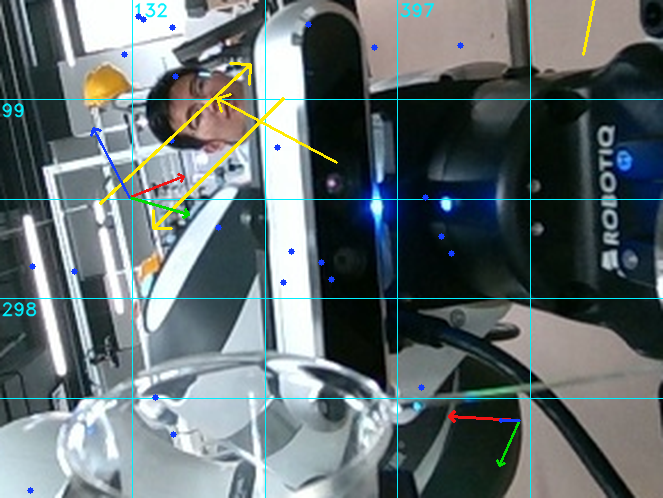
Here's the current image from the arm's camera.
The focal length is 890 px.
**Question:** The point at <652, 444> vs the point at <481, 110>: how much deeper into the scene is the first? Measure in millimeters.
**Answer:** 318

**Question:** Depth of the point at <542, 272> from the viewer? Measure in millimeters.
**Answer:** 271

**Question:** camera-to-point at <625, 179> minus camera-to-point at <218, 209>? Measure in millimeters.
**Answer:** -139

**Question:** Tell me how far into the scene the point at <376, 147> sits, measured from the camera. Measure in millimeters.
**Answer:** 300

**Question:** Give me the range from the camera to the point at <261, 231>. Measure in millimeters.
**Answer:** 281

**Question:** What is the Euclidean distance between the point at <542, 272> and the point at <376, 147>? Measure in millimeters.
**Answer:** 71

